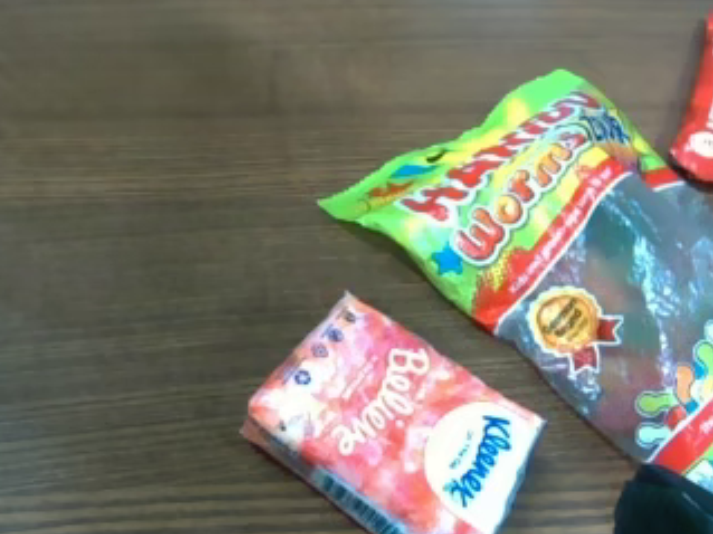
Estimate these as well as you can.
i need the depth for pixel (439, 423) 21.2 centimetres
I'd like the distance from the camera to pixel (298, 479). 22.3 centimetres
Estimate the camera's range to pixel (658, 528). 9.2 centimetres
distance from camera to pixel (526, 258)? 26.4 centimetres
Which is closer: pixel (588, 45), pixel (354, 213)? Pixel (354, 213)
